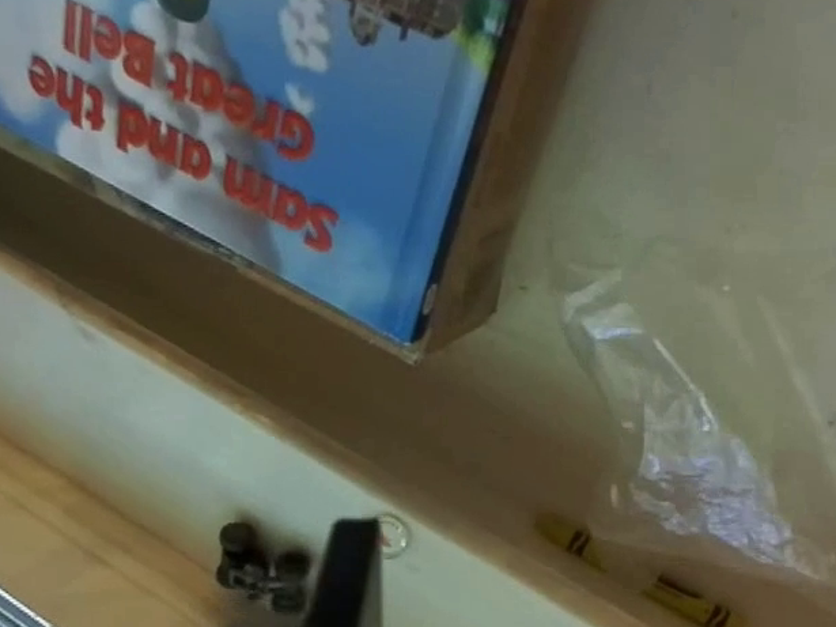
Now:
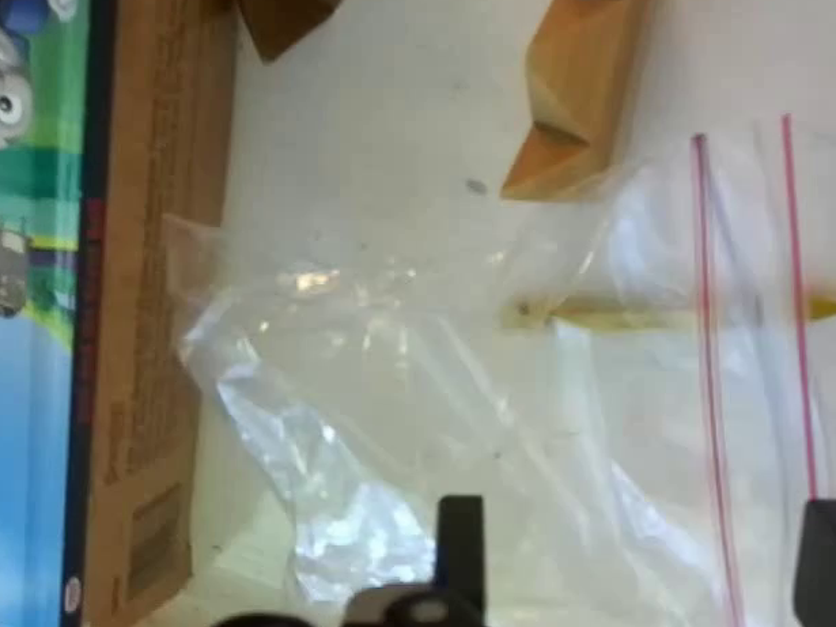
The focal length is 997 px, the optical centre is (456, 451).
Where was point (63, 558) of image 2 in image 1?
[432, 264]
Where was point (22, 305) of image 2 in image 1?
[452, 27]
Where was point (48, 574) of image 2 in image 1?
[416, 277]
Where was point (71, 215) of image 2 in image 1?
out of view
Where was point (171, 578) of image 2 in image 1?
[482, 309]
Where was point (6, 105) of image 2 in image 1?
out of view
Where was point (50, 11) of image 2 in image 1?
out of view
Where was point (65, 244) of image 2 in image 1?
out of view
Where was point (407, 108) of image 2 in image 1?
out of view
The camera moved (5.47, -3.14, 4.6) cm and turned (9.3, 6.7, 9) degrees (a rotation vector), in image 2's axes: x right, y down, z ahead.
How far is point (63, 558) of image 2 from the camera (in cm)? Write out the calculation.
In image 1: (432, 264)
Lens distortion: small
With the camera's turn undone = (432, 264) rotated by (-9.3, -6.7, -9) degrees = (300, 441)
Disparity in x = 300 − 63 = 237 px
Pixels from centre = 300 − 456 = -156 px
Depth = (focal length × move right − pixels from centre × move ahead) ÷ disparity = (997 × 5.47 − (-156) × 4.6) ÷ 237 = (5453.59 − (-717.6)) ÷ 237 = 6171.19 ÷ 237 = 26.0 cm
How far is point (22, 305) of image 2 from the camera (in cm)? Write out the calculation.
In image 1: (452, 27)
Lens distortion: small
With the camera's turn undone = (452, 27) rotated by (-9.3, -6.7, -9) degrees = (287, 218)
Disparity in x = 287 − 22 = 265 px
Pixels from centre = 287 − 456 = -169 px
Depth = (focal length × move right − pixels from centre × move ahead) ÷ disparity = (997 × 5.47 − (-169) × 4.6) ÷ 265 = (5453.59 − (-777.4)) ÷ 265 = 6230.99 ÷ 265 = 23.5 cm
